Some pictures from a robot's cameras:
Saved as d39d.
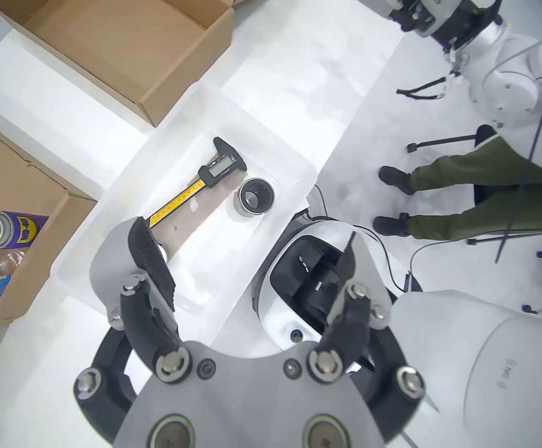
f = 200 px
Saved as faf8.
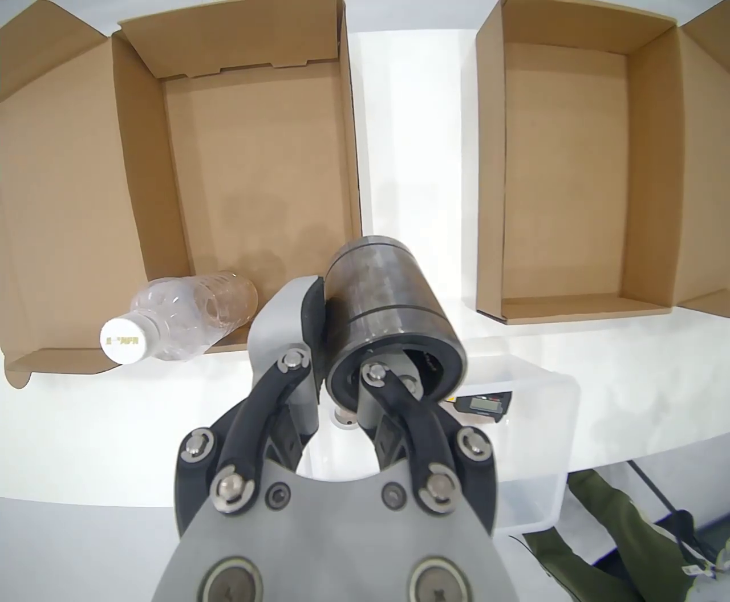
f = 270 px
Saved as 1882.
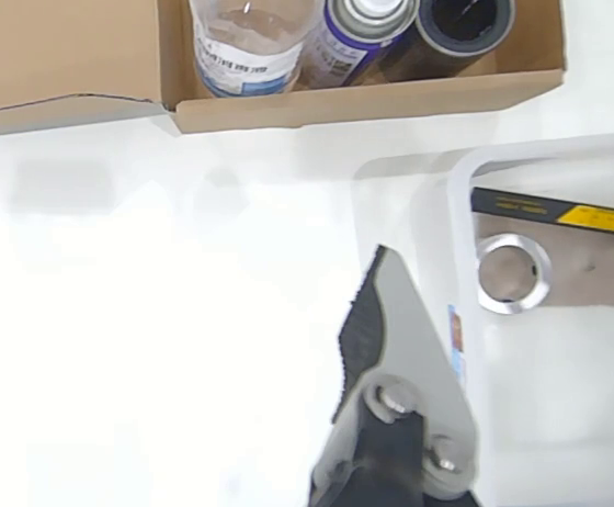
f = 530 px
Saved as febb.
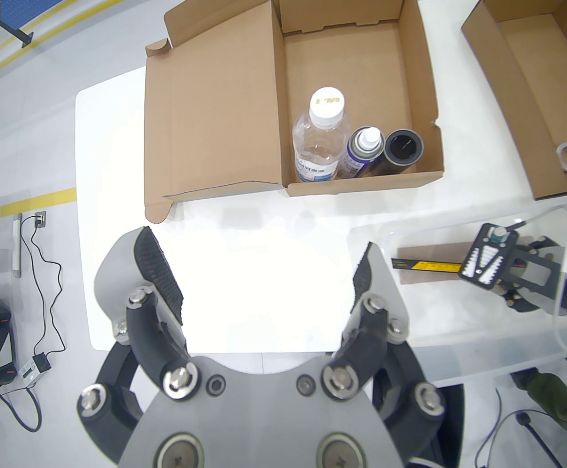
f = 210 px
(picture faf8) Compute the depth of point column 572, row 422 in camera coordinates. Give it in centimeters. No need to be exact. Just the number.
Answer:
27
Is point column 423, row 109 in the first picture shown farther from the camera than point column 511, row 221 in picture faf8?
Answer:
Yes.
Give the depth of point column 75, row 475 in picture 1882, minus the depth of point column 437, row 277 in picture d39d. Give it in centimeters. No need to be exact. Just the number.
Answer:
-92
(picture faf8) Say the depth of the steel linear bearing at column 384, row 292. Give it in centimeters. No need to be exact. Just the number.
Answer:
12
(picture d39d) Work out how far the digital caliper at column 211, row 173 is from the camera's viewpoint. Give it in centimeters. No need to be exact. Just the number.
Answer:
32
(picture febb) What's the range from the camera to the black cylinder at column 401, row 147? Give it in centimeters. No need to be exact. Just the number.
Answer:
28
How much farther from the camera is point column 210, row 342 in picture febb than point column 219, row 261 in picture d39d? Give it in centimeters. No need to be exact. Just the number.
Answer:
6
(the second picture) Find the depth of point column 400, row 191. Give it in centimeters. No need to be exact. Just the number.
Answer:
32
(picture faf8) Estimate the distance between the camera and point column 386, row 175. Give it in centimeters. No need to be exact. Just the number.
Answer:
32
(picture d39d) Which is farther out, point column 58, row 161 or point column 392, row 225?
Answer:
point column 392, row 225
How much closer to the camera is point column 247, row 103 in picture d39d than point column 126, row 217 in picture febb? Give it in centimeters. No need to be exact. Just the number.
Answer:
8
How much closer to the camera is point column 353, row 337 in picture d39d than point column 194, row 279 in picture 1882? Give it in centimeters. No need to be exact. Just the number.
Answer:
29
